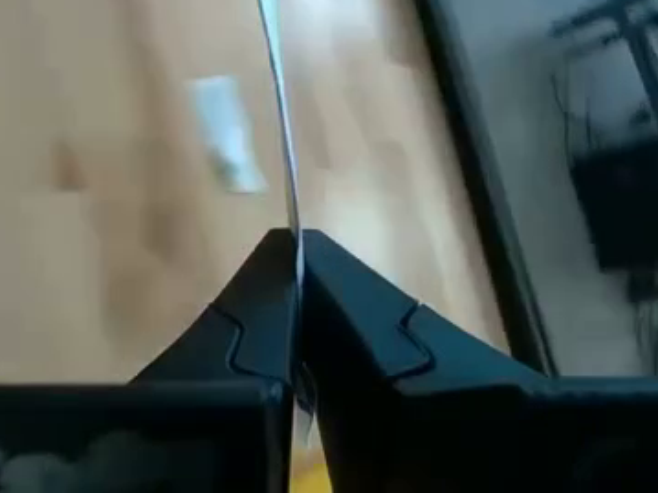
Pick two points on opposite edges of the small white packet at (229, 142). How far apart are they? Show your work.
True span ≈ 6.0 cm
Edges: (210, 77), (245, 193)
Span in pixels = √((245 − 210)² + (193 − 77)²) = 121 px
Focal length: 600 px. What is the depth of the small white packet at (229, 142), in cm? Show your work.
Distance = focal length × true span ÷ span in pixels = 600 × 6.0 ÷ 121 = 29.8 cm
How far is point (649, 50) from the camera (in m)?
2.56
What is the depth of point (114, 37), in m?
0.27
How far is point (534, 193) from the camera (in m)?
2.21
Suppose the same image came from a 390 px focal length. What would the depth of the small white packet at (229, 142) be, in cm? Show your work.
Distance = focal length × true span ÷ span in pixels = 390 × 6.0 ÷ 121 = 19.3 cm
